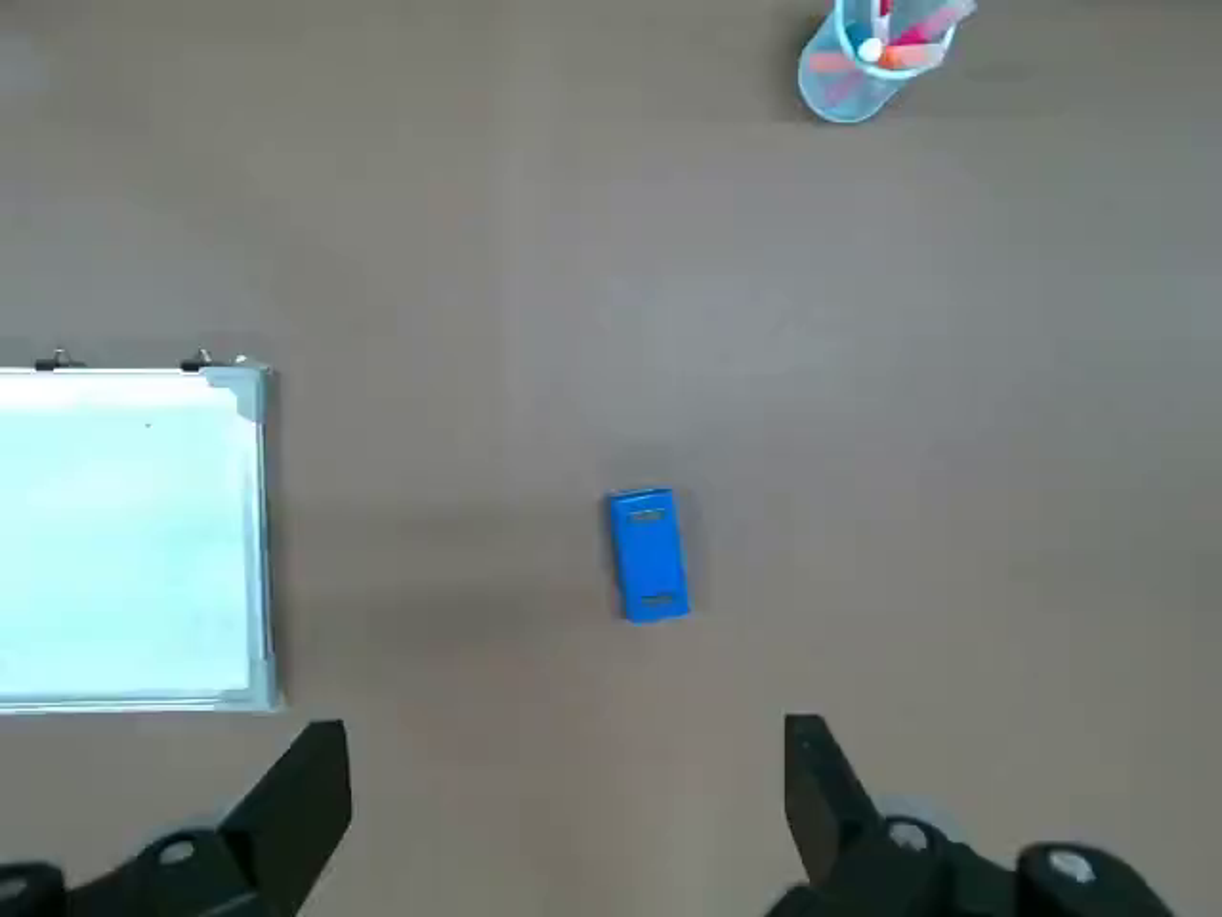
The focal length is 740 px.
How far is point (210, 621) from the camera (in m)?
0.63
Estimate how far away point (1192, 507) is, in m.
0.67
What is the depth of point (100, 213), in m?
0.61
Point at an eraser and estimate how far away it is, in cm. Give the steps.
Position in the image: (650, 556)
Edge pixels: (639, 489), (655, 622)
Span in the image = sqrt((655 - 639)**2 + (622 - 489)**2) = 134 px
True span ~ 11.3 cm
Depth = focal length * true span / span in the image = 740 * 11.3 / 134 = 62.4 cm
